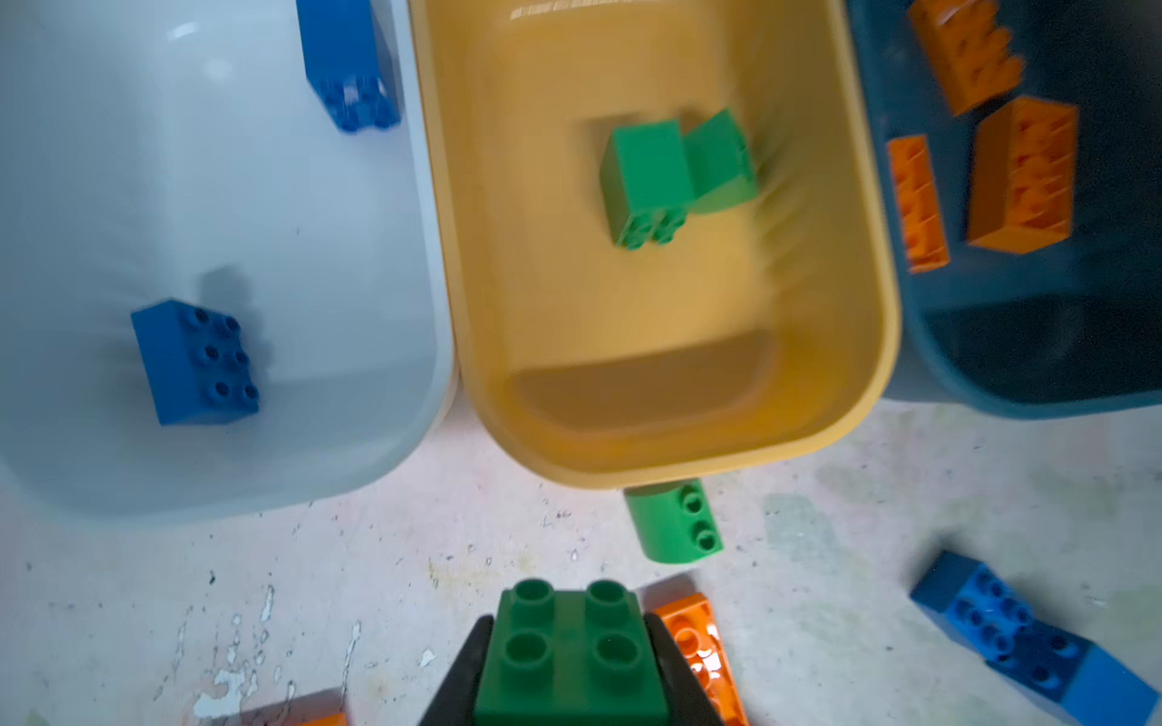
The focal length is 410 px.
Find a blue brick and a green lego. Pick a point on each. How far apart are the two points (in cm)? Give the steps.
Blue brick: pixel (195, 359), depth ~ 17.3 cm
Green lego: pixel (679, 538), depth ~ 18.0 cm
Difference in the image plane ~ 22.0 cm
Depth difference = 18.0 - 17.3 = 0.7 cm
Straight-line distance = sqrt(difference in the image plane**2 + depth difference**2) = sqrt(22.0**2 + 0.7**2) = 22.0 cm
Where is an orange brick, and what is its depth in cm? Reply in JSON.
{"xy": [1026, 140], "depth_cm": 19.7}
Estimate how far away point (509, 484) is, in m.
0.20
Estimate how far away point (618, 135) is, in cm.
17.9
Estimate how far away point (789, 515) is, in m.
0.21
